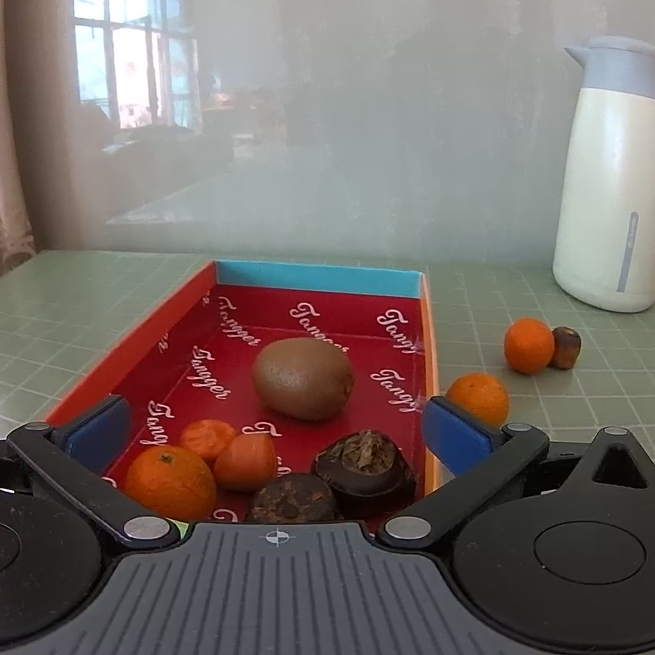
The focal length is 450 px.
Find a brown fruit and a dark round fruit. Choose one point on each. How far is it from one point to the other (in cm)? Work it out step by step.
Brown fruit: at (302, 379), depth ≈ 23.9 cm
Dark round fruit: at (299, 497), depth ≈ 17.0 cm
Gap in the image plane ≈ 3.7 cm
Depth gap = 23.9 - 17.0 = 6.9 cm
Distance = sqrt(gap in the image plane^2 + depth gap^2) = sqrt(3.7^2 + 6.9^2) = 7.8 cm
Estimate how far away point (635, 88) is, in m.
0.267
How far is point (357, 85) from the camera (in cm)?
45.6
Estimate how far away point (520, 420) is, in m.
0.238
